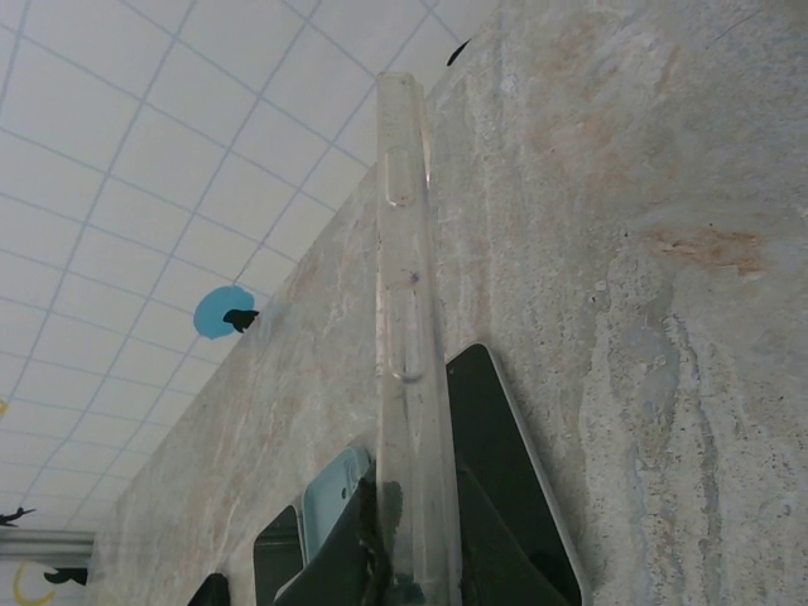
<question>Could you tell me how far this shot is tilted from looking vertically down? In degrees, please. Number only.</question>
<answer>54</answer>
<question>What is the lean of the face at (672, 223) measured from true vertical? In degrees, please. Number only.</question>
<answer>90</answer>
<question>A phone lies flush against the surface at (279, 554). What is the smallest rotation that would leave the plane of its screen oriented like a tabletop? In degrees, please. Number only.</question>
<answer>0</answer>
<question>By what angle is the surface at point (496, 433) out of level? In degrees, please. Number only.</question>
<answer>2</answer>
